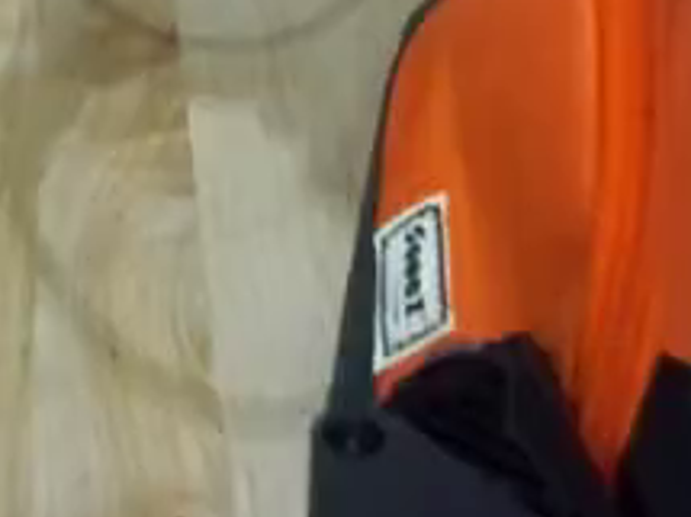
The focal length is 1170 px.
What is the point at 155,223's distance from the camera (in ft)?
1.065

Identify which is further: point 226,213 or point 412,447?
point 226,213

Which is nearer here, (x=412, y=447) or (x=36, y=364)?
(x=412, y=447)

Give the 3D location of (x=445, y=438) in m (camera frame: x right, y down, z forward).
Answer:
(0.014, 0.025, 0.164)

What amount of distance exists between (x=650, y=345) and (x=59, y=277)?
17.8 centimetres

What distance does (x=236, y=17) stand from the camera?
0.396 meters

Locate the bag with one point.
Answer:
(573, 171)

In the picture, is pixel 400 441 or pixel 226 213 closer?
pixel 400 441

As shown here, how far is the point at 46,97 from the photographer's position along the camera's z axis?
0.364m

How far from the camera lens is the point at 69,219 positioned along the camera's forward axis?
12.81 inches

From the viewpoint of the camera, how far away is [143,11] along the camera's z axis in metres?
0.398

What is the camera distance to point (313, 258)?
1.038ft

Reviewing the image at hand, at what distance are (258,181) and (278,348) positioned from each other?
0.063 m

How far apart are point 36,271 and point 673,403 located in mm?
189

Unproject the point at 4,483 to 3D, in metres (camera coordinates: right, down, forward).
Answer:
(-0.078, 0.052, 0.264)

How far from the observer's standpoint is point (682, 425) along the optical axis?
173mm

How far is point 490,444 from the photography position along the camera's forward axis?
0.536 feet
